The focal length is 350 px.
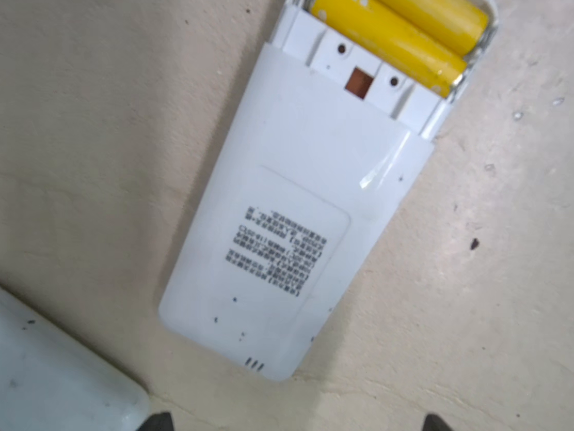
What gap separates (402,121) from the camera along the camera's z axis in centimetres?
9.3

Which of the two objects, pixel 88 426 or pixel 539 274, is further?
pixel 88 426

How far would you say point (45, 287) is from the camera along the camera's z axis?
0.461ft

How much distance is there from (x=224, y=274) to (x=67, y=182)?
6.7cm

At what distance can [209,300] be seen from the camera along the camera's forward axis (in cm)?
11.3

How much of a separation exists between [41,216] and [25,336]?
43 millimetres

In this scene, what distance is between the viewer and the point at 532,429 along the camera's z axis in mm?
136

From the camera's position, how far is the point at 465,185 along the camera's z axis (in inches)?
4.36

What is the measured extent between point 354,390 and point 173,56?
133 millimetres

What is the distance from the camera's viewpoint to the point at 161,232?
0.13 meters

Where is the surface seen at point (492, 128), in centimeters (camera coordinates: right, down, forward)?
(6.2, -2.4, 10.5)

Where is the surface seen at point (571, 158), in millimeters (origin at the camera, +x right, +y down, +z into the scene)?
(87, -16, 105)

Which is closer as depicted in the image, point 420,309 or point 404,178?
point 404,178

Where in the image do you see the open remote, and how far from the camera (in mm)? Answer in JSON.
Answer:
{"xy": [288, 237], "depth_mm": 104}

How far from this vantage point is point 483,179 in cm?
11.0

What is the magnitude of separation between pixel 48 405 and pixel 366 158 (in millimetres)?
150

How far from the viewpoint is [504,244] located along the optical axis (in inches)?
4.52

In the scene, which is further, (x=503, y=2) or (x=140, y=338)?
(x=140, y=338)
